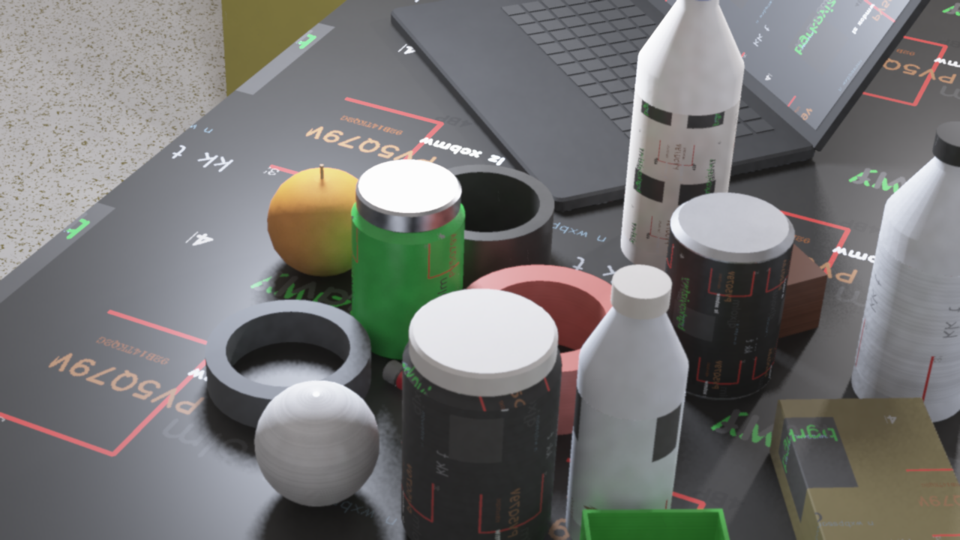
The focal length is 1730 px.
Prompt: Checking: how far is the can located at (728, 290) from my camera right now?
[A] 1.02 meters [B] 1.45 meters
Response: A

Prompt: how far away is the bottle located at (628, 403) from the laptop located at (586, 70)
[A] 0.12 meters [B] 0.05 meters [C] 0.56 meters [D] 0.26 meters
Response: C

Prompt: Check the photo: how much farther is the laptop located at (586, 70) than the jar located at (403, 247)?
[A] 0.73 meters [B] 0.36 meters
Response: B

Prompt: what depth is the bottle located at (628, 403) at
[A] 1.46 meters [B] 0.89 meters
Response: B

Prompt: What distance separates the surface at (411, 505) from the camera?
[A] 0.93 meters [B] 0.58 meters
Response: A

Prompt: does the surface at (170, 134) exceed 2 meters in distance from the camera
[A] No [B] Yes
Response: B

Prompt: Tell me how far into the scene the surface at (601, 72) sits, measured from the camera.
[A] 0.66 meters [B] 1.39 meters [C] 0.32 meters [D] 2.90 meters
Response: B

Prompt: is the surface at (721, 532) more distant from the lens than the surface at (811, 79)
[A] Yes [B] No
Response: B

